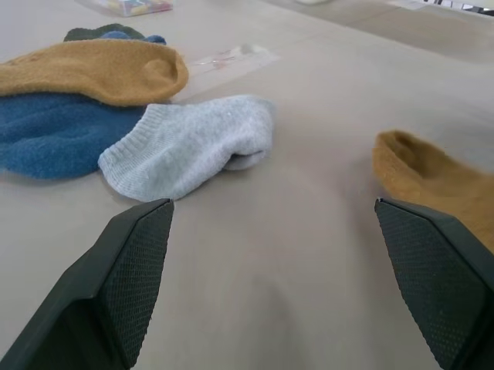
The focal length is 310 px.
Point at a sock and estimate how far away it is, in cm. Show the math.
Position in the image: (179, 146)
Edge pixels: (100, 157), (271, 140)
Size in the image = √((271 - 100)² + (157 - 140)²) = 172 px
True size ≈ 10.8 cm
Depth = focal length × true size / size in the image = 310 × 10.8 / 172 = 19.5 cm
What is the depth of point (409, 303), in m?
0.083
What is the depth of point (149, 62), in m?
0.251
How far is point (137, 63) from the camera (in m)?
0.249
